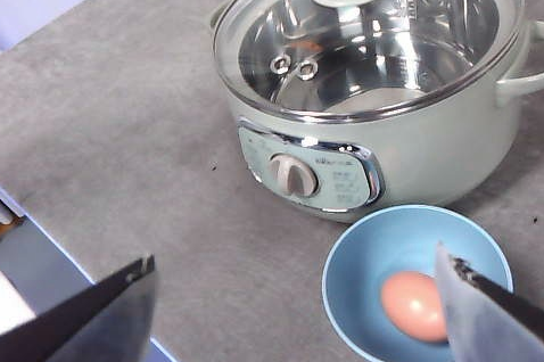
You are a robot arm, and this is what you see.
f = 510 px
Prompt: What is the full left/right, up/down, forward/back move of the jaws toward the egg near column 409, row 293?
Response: right: 7.5 cm, down: 13.5 cm, forward: 18.3 cm

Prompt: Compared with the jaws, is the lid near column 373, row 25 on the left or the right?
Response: right

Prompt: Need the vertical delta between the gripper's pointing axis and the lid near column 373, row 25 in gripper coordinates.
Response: up: 2.5 cm

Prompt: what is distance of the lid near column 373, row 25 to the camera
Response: 47.5 cm

